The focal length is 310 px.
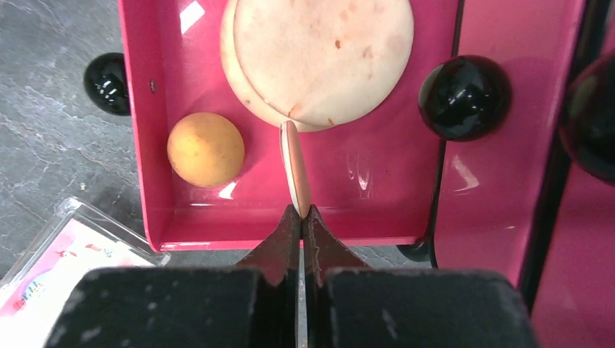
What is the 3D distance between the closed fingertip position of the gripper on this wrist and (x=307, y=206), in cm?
1.6

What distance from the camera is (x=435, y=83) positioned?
0.360 ft

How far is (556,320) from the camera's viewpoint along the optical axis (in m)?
0.093

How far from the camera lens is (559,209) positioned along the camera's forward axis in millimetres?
91

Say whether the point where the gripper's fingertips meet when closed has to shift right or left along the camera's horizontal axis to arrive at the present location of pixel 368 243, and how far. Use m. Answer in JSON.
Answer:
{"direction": "right", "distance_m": 0.038}

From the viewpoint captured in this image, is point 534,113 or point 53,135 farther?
point 53,135

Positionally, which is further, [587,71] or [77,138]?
[77,138]

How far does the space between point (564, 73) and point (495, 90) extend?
0.018 meters

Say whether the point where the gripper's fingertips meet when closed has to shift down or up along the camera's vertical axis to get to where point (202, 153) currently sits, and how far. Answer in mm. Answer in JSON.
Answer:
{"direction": "up", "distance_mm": 27}

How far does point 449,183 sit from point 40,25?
0.725 feet

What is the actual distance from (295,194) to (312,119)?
4.6cm

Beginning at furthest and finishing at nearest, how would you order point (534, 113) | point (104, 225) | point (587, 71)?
point (104, 225) > point (534, 113) > point (587, 71)

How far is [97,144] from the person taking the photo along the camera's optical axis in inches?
7.21

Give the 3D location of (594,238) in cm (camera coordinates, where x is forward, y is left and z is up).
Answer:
(8.1, -7.5, -1.7)

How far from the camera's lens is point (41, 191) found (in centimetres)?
18.5

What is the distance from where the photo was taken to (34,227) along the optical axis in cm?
19.0

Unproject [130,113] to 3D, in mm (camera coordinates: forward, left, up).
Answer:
(155, 88, 31)

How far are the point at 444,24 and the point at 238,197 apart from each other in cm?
16.2

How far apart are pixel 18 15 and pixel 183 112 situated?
3.61 inches

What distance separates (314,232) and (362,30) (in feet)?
0.343

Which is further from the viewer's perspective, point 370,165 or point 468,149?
point 370,165

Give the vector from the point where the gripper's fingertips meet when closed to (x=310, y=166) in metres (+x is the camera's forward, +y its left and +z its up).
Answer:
(0.047, -0.004, 0.022)

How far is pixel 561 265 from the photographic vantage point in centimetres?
9.1

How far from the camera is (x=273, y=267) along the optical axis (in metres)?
0.077

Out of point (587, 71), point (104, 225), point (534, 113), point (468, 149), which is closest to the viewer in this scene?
point (587, 71)

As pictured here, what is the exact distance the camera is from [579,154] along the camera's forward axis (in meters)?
0.063

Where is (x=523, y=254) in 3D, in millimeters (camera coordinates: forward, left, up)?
(104, -73, -26)
